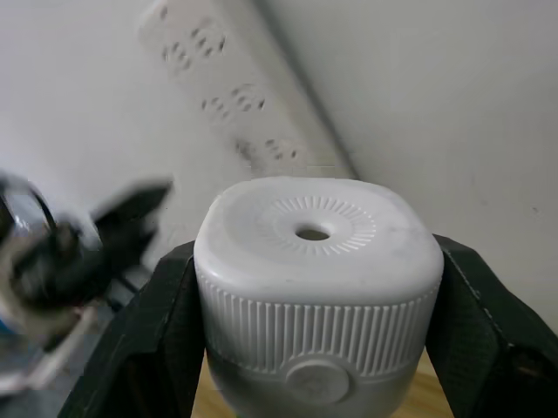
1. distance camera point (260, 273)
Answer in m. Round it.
Point (260, 273) sits about 0.06 meters away.
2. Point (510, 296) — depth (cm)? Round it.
Close to 6 centimeters.
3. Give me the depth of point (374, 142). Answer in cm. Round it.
24 centimeters.
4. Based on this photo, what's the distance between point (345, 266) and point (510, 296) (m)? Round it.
Approximately 0.03 meters.
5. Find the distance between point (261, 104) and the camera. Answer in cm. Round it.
23 centimeters or so.
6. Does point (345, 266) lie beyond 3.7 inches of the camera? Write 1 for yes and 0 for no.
0
